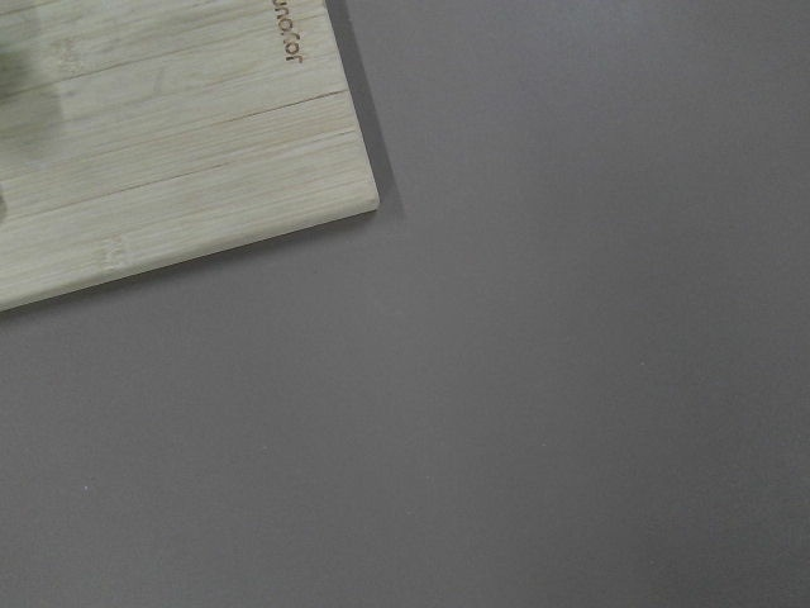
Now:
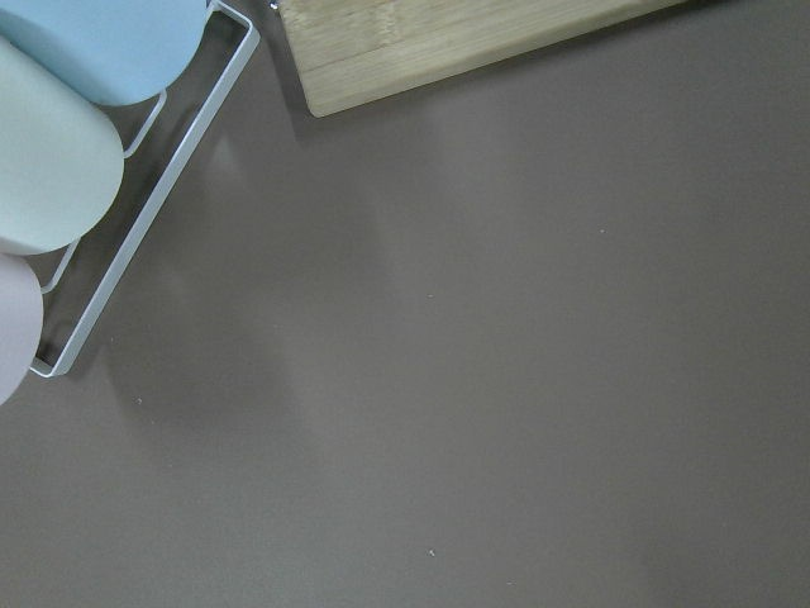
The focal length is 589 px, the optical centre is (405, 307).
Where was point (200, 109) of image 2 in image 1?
out of view
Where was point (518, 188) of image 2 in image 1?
[7, 440]
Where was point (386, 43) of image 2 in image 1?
out of view
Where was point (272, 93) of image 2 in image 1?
out of view
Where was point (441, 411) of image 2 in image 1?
out of view
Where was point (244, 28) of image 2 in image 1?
out of view
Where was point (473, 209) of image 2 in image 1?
out of view
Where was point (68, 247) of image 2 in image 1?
out of view
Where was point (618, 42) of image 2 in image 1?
[113, 299]
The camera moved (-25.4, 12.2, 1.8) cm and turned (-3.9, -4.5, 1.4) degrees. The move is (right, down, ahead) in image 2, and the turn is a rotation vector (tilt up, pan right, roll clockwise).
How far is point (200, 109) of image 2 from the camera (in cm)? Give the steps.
Match in image 1: out of view, so can't triangulate
Estimated depth ≈ 33.3 cm
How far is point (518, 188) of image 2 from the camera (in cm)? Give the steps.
Match in image 1: (7, 440)
Lens distortion: small
Without the rotation = (7, 440) rotated by (3.9, 4.5, -1.4) degrees = (78, 402)
Parallax in x = 78 - 518 = -440 px
Pixels from centre = 78 - 405 = -327 px
Depth = (focal length * move right - pixels from centre * move ahead) / parallax = (589 * (-25.4) - (-327) * 1.8) / (-440) = (-14960.6 - (-588.6)) / (-440) = -14372 / (-440) = 32.7 cm
